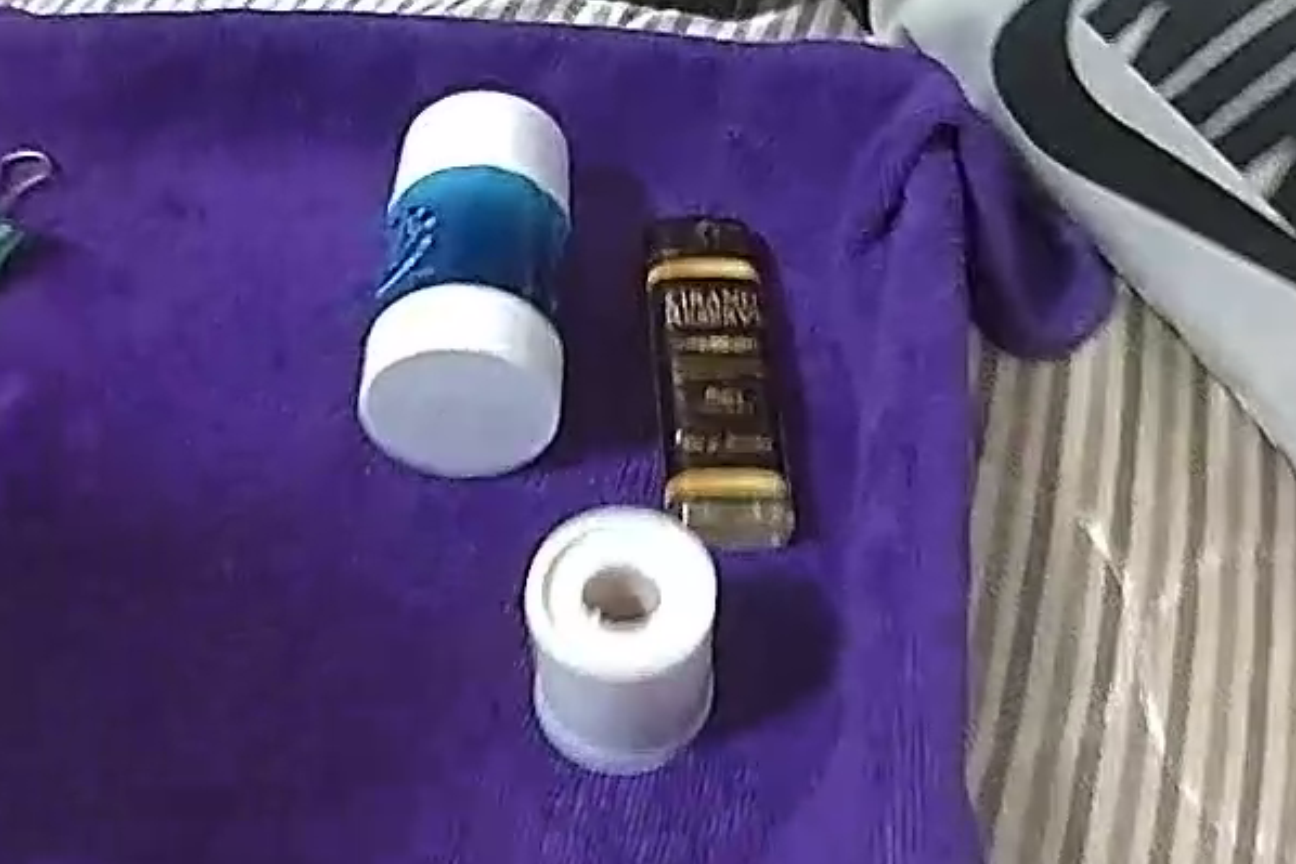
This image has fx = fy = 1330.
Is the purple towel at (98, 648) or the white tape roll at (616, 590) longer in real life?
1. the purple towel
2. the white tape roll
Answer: 1
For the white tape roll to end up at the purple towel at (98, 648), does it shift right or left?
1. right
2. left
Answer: 2
